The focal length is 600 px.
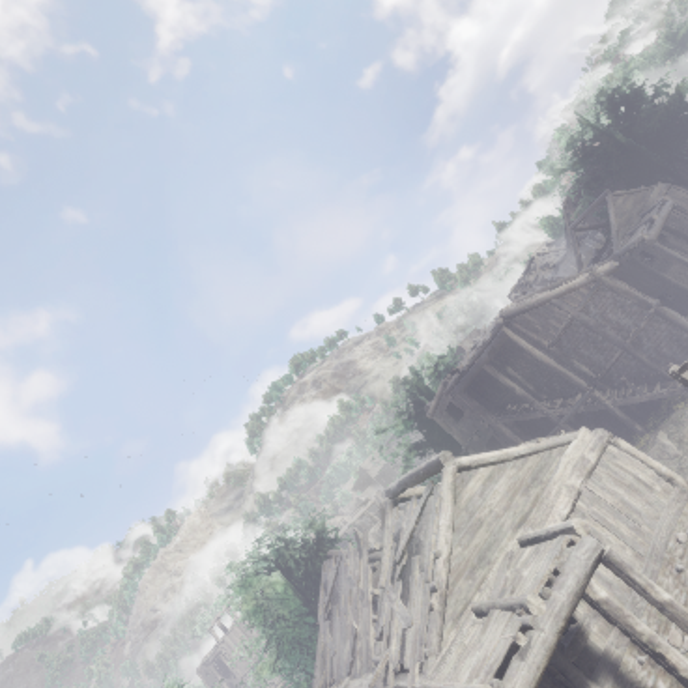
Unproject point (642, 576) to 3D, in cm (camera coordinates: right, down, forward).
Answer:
(673, 509, 1513)

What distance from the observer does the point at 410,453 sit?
141ft

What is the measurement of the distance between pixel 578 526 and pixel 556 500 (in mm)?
2806

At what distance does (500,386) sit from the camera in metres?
36.5

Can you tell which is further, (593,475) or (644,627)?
(593,475)

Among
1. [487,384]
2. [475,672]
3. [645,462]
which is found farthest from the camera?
[487,384]

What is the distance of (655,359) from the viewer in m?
32.7

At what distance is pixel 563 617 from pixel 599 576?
3625mm

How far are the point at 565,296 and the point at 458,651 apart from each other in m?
23.2

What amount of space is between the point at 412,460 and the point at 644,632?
2654 centimetres

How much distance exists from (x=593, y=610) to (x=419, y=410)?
30764 millimetres

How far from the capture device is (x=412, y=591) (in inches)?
671

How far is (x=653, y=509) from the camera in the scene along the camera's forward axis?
1872cm

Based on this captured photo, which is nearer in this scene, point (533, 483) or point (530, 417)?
point (533, 483)

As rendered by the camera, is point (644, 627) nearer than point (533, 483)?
Yes

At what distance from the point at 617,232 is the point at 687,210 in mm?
4367

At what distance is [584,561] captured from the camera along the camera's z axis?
15.1 metres

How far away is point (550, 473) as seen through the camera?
18.8 metres

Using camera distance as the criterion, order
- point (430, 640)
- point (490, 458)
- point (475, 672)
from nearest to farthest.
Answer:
point (475, 672) < point (430, 640) < point (490, 458)

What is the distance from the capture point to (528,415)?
33892 mm

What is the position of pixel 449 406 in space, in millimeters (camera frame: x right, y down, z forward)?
(6465, 3513, 38681)

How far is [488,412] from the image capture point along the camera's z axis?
114 ft

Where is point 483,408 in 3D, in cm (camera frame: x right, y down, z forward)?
(770, 326, 3498)
